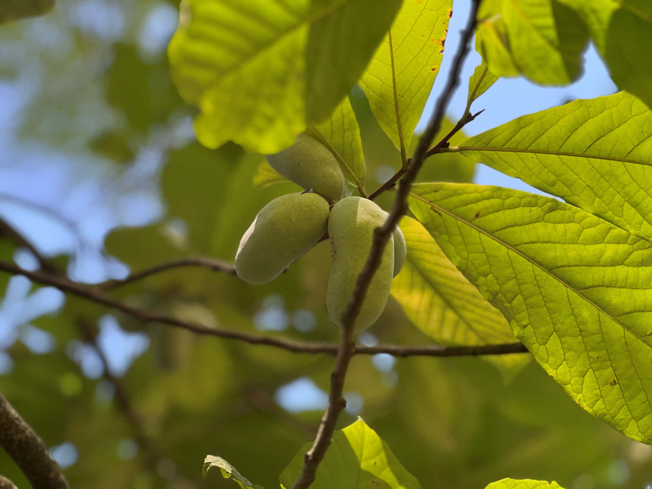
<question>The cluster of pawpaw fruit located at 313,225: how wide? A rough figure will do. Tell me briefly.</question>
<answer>Looks like 13 cm.</answer>
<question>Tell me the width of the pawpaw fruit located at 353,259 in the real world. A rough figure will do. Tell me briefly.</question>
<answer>Just about 4 cm.</answer>
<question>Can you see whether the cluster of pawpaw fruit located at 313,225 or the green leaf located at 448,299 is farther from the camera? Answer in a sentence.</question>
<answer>The green leaf is further.</answer>
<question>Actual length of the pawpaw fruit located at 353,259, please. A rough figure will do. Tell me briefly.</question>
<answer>Maybe 8 cm.</answer>
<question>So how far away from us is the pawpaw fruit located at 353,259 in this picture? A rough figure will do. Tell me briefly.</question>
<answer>Around 55 cm.</answer>
